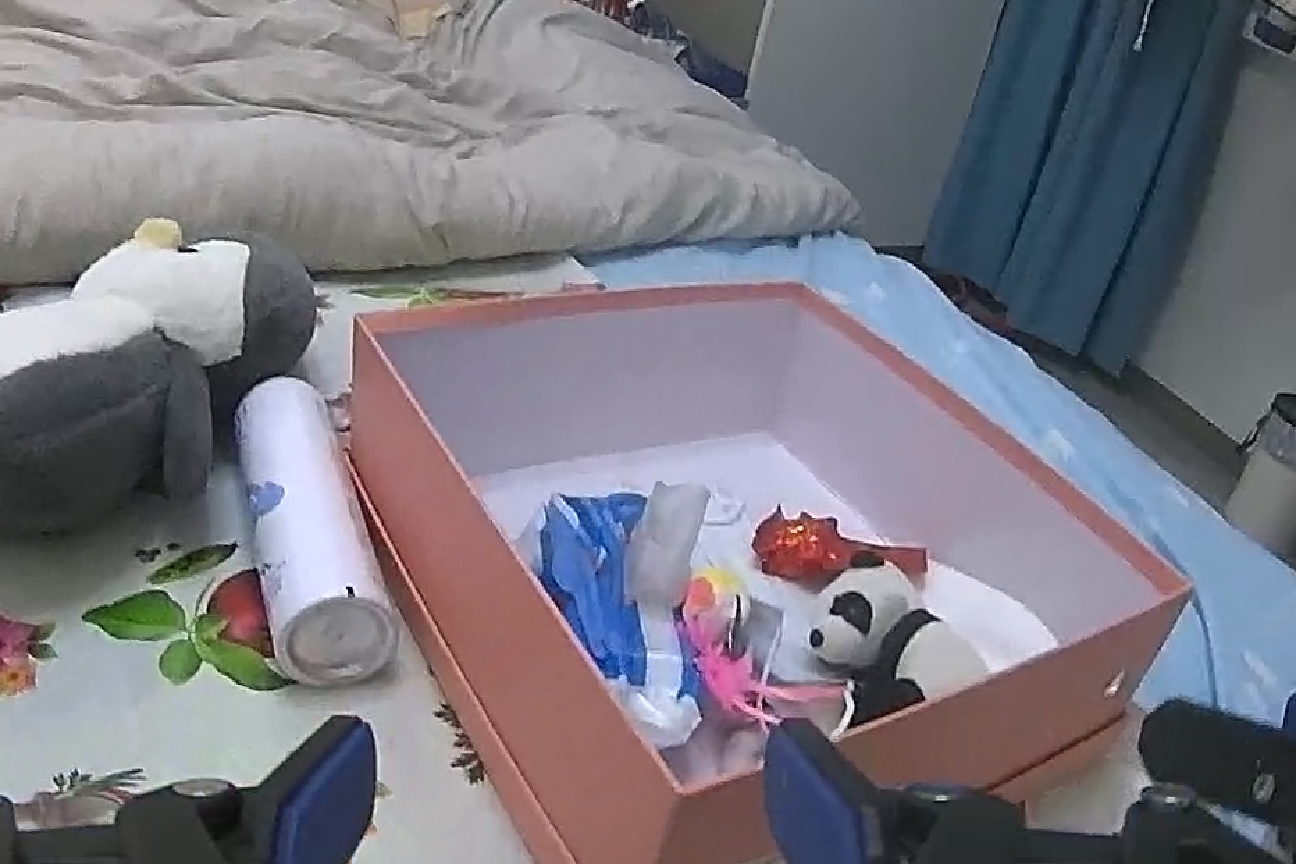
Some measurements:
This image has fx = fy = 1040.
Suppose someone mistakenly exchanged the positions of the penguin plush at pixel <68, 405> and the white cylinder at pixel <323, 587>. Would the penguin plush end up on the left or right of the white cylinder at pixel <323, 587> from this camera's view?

right

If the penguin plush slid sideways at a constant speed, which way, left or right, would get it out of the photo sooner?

left

